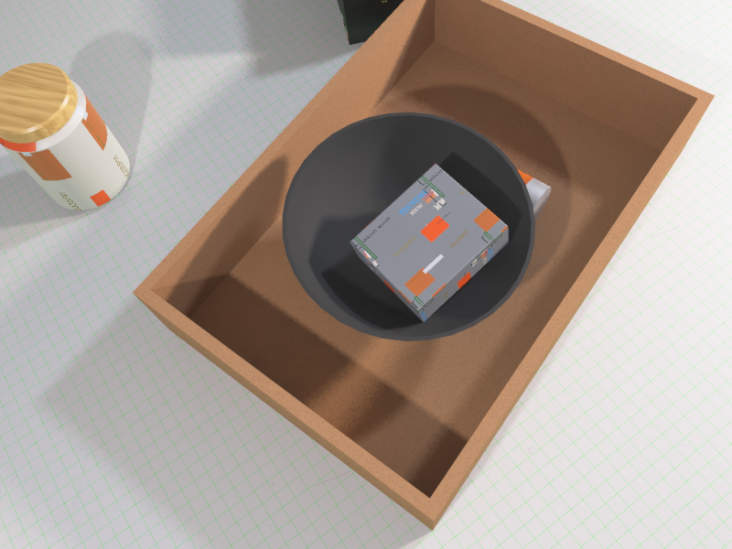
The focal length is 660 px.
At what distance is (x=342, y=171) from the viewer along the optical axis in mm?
518

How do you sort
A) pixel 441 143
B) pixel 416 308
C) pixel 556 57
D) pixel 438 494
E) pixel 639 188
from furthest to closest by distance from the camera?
1. pixel 556 57
2. pixel 441 143
3. pixel 639 188
4. pixel 416 308
5. pixel 438 494

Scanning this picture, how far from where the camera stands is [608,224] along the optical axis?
21.59 inches

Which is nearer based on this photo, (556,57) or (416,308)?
(416,308)

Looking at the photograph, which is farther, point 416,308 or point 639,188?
point 639,188

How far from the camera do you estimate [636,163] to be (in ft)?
1.87

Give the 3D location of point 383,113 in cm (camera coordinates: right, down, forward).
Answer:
(1.7, -15.0, 61.6)

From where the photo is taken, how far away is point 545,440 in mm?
482

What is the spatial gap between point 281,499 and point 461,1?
1.444 feet

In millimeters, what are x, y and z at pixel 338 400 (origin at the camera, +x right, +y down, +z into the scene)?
(-21, 95, 504)

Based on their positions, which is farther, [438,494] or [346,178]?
[346,178]

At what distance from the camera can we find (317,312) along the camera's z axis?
53.6 centimetres

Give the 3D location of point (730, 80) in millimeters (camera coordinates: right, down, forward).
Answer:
(332, -177, 604)

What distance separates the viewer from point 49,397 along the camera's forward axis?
0.53 m

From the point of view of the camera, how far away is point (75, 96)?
0.52 m

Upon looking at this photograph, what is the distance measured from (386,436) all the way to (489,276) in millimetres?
140

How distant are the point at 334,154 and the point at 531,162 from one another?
7.21 inches

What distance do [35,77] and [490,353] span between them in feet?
1.36

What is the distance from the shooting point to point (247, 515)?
1.562 ft

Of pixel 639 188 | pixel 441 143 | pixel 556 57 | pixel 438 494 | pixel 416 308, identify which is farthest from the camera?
pixel 556 57

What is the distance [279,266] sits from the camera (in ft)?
1.82

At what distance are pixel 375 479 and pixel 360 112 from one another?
12.94 inches

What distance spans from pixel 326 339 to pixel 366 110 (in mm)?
219
